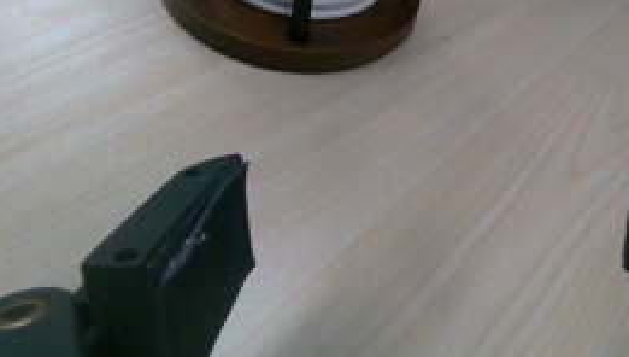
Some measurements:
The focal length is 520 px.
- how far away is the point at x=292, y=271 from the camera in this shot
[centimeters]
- 14.7 cm
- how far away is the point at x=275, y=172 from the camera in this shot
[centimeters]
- 16.7 cm
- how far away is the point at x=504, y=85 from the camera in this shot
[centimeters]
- 21.0 cm
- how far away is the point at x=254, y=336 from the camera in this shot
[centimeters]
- 13.5 cm
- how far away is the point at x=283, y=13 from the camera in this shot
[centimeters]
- 19.6 cm
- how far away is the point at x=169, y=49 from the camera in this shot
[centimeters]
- 19.5 cm
